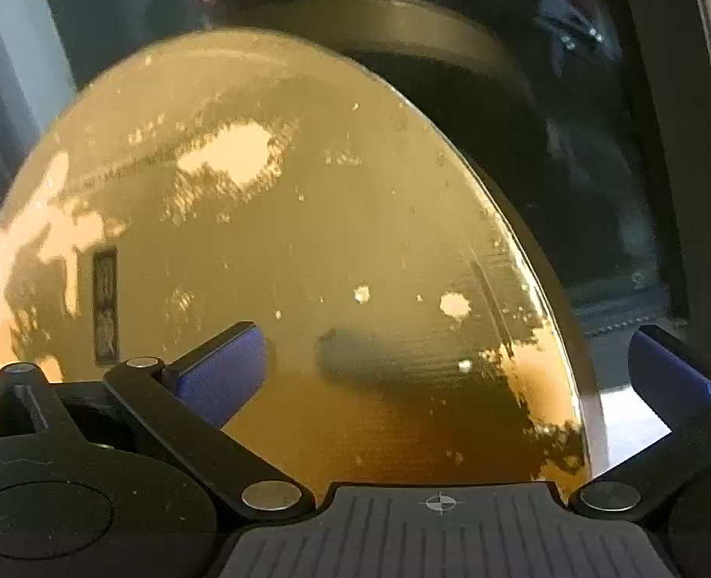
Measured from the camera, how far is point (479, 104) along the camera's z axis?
270 mm

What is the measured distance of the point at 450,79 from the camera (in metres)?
0.264

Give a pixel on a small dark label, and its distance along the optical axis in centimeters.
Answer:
[105, 307], 22.1 centimeters

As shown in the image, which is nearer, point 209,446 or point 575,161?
point 209,446

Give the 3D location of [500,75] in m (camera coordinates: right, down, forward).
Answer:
(0.069, -0.103, 0.258)

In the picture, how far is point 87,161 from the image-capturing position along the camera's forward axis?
23.7 centimetres

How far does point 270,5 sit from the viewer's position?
0.858ft

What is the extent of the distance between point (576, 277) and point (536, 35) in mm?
145

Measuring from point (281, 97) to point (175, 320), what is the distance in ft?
0.261

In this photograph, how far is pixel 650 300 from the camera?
310mm

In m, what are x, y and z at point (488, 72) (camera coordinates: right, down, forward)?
(0.063, -0.104, 0.258)

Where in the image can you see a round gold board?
[282,267]

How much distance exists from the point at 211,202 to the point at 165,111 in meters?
0.050

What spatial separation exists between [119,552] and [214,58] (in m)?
0.183

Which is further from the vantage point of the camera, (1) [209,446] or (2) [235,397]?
(2) [235,397]

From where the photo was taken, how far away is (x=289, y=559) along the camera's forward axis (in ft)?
0.175

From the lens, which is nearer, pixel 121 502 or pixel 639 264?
pixel 121 502

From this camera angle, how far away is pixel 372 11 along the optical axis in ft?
0.818

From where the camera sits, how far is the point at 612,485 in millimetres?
60
